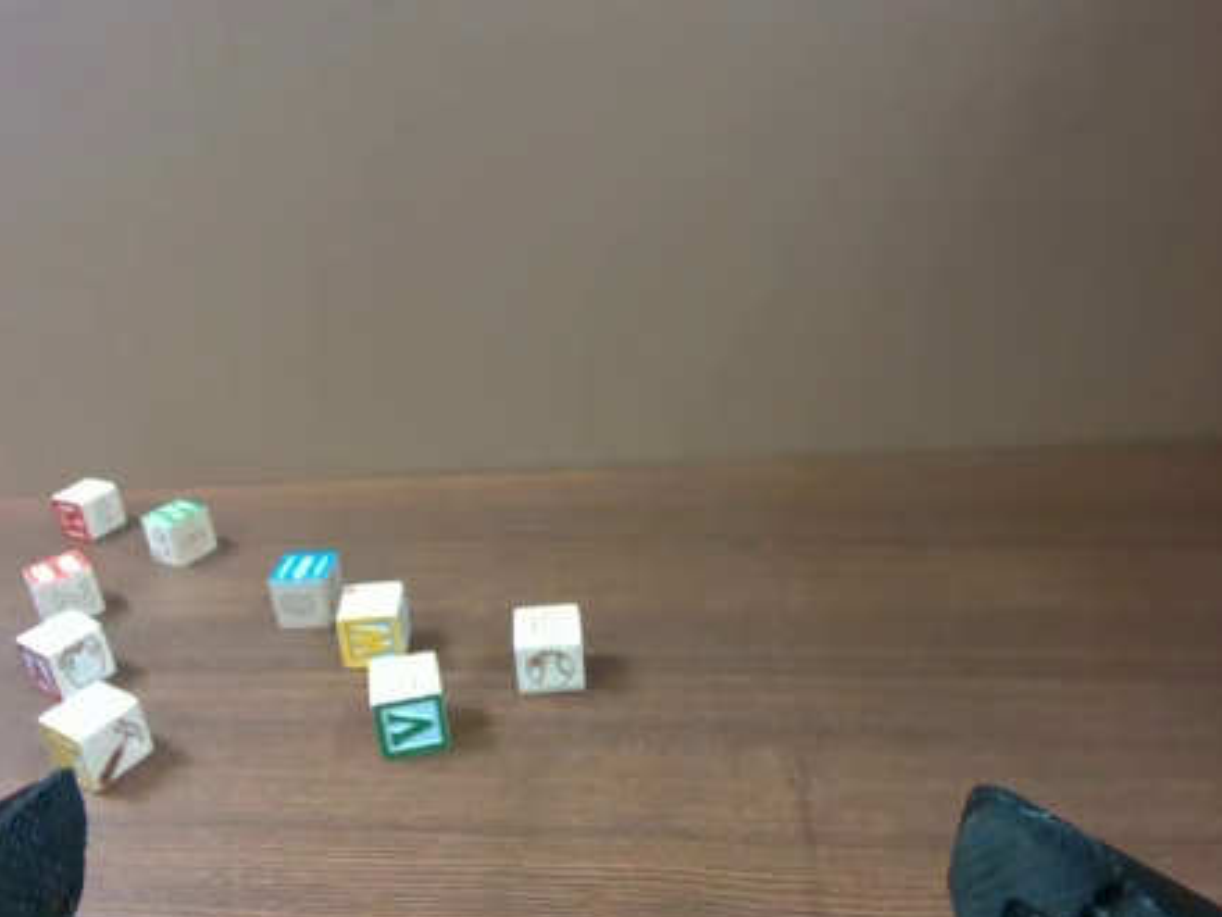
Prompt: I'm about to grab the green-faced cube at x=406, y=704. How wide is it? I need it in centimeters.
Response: I'd put it at 2.8 centimeters.

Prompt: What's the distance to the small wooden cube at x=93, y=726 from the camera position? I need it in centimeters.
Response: Looks like 36.8 centimeters.

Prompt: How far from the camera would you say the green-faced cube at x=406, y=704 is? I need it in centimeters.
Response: It's roughly 36.9 centimeters from the lens.

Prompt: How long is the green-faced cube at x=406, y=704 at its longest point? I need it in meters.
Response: 0.040 meters, roughly.

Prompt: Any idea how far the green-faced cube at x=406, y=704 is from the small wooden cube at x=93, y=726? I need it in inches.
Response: I'd say 5.1 inches.

